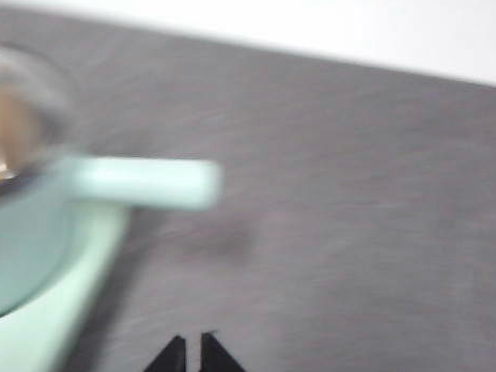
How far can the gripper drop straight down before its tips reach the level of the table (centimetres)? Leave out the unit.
19.1
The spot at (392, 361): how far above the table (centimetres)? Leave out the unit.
0.0
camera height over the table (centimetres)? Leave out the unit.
30.0
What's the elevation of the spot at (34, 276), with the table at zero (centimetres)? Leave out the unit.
7.4
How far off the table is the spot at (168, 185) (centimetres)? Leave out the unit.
11.6
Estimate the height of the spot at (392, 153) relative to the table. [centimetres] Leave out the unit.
0.0
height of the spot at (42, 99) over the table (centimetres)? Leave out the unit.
13.7
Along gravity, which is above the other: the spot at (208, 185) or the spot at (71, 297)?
spot at (208, 185)
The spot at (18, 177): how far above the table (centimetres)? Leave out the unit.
14.4
